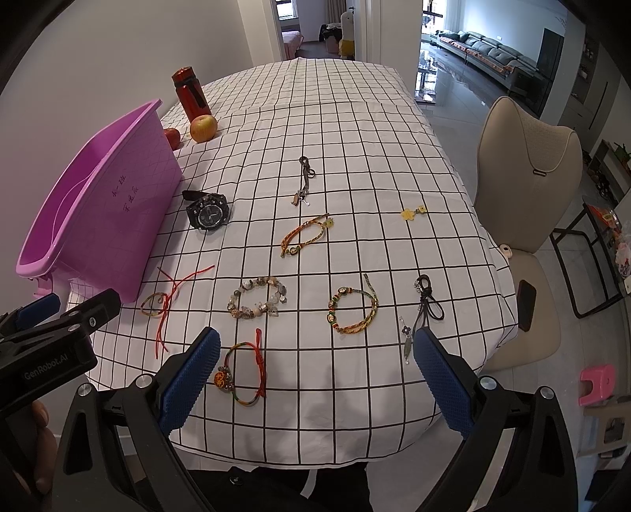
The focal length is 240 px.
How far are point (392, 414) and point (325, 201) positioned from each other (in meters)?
0.303

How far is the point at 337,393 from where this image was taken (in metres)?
0.238

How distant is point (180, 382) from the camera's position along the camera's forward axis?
7.0 centimetres

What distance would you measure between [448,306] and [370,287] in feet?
0.343

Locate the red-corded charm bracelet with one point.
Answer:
(241, 372)

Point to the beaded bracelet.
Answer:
[258,302]

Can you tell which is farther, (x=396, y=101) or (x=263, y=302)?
(x=396, y=101)

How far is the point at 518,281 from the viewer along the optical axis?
57.6 centimetres

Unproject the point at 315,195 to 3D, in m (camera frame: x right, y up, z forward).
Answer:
(-0.002, 0.114, 0.368)

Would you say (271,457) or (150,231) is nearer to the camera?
(271,457)

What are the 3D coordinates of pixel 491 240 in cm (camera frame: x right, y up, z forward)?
(30.8, 4.9, 34.5)

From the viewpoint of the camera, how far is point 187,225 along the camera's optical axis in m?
0.369

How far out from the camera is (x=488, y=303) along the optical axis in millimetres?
263

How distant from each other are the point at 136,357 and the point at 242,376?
18.2cm

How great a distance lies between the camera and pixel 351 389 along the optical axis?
0.784 feet

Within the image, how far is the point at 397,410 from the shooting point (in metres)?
0.222

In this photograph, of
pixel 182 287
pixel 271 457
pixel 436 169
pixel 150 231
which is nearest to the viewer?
pixel 271 457

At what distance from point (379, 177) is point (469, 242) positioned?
0.595ft

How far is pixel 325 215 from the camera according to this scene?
0.345m

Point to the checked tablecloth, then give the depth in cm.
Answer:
(355, 157), 40.6 cm
